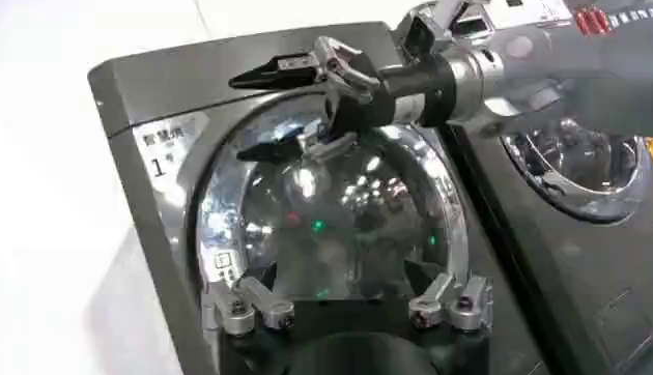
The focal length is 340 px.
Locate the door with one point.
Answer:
(328, 220)

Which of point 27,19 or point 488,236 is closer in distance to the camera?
point 488,236

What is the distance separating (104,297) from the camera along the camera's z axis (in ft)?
3.74

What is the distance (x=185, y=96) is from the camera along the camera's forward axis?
2.012ft

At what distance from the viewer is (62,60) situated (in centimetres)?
133.4

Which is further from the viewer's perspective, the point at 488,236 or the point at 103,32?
the point at 103,32

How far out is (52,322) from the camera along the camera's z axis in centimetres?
106.9

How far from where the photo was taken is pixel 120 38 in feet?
4.75

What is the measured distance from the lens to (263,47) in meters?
0.69

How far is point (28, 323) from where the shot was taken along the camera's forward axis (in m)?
1.05

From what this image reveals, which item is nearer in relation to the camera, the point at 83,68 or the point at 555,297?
the point at 555,297

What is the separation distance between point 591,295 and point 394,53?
0.74 meters

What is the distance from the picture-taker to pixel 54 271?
1113 mm

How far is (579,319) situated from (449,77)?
773mm

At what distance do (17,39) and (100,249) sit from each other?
867 millimetres

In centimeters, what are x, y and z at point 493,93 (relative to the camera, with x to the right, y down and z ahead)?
(15.4, -8.6, 31.3)

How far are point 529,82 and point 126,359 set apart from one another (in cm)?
133.4

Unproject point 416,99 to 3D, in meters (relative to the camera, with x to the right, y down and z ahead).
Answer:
(0.079, -0.077, 0.300)
